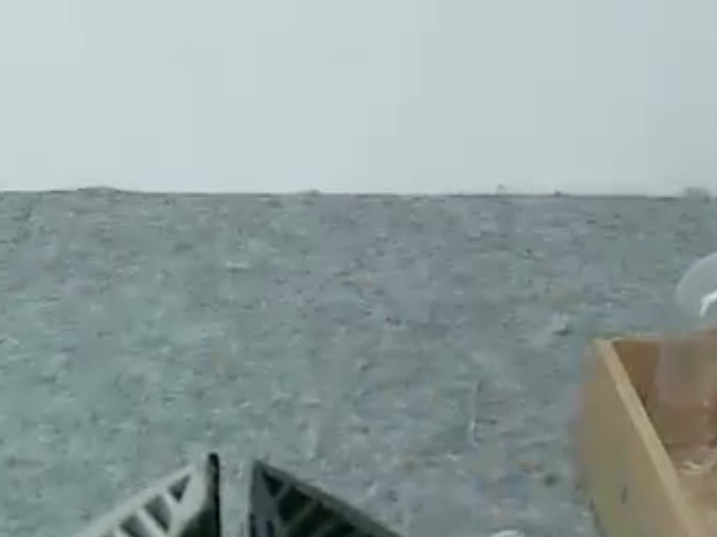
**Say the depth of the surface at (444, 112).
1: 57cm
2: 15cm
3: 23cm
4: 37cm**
1

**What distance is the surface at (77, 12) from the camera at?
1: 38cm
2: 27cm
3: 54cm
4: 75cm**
3

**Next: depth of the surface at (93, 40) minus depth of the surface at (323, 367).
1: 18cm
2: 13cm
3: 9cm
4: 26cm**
3

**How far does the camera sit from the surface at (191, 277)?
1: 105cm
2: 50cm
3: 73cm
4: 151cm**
2

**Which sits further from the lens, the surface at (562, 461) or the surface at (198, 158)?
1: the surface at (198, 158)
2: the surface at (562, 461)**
1

